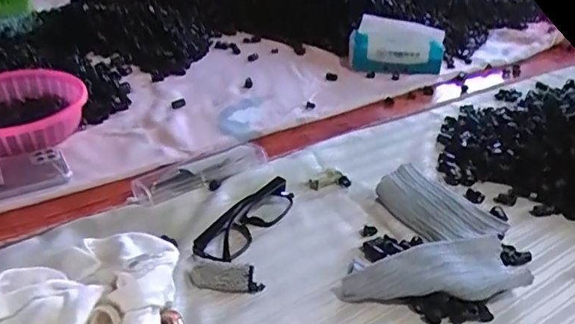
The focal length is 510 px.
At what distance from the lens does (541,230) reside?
522mm

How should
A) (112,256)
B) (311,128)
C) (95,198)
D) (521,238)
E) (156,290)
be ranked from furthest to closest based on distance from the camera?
(311,128) → (95,198) → (521,238) → (112,256) → (156,290)

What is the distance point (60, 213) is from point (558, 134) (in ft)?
1.98

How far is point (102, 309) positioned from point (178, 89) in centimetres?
71.2

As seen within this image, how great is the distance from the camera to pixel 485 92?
2.798 ft

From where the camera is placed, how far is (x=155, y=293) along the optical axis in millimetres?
390

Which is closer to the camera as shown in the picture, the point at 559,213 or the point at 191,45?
the point at 559,213

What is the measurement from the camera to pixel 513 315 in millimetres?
427

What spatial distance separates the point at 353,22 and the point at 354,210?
1.817 feet

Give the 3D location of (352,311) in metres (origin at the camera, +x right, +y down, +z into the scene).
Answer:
(0.055, 0.128, 0.432)

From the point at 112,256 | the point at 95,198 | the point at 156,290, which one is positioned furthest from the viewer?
the point at 95,198

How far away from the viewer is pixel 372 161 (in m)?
0.66

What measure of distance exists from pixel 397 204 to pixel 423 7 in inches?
27.07

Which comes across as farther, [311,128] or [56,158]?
[311,128]

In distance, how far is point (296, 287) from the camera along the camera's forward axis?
464 millimetres

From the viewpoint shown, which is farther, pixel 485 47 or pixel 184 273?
pixel 485 47

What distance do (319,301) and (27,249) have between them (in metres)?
0.31

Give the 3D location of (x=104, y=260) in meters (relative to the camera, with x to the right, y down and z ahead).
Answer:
(-0.161, 0.087, 0.449)

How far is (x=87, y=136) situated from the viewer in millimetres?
776

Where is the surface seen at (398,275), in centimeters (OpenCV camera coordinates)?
(9.6, 9.8, 43.6)

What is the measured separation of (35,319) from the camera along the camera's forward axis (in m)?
0.39

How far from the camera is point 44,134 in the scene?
71.3 centimetres

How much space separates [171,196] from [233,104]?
329 millimetres
